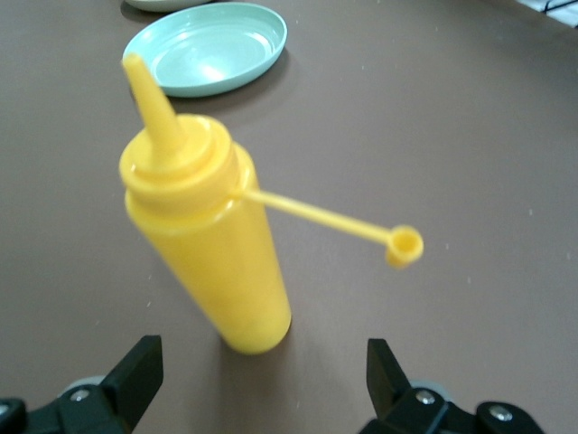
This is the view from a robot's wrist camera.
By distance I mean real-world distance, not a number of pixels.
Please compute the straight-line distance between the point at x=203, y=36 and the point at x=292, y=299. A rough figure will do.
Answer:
about 39 cm
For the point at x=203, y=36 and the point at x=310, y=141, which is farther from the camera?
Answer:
the point at x=203, y=36
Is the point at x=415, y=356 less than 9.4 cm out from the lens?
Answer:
no
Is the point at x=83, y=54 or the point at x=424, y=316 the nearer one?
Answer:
the point at x=424, y=316
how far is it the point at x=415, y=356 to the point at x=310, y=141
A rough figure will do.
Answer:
about 21 cm
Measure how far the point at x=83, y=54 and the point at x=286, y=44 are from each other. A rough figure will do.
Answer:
about 29 cm
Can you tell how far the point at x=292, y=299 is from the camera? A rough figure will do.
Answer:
about 24 cm
